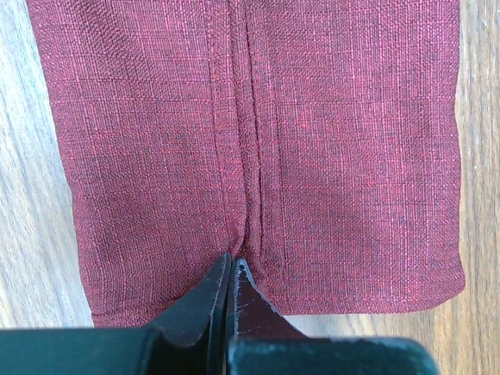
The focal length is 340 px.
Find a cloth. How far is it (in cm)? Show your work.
Position in the image: (278, 134)
Endpoints: (63, 163), (458, 154)
Size in pixels = √((458 − 63)² + (163 − 154)²) = 395 px
Actual size ≈ 16.1 cm
Distance from the camera = focal length × actual size ÷ size in pixels = 340 × 16.1 ÷ 395 = 13.9 cm
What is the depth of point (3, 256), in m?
0.146
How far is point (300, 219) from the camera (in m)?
0.147
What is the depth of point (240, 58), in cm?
13.0
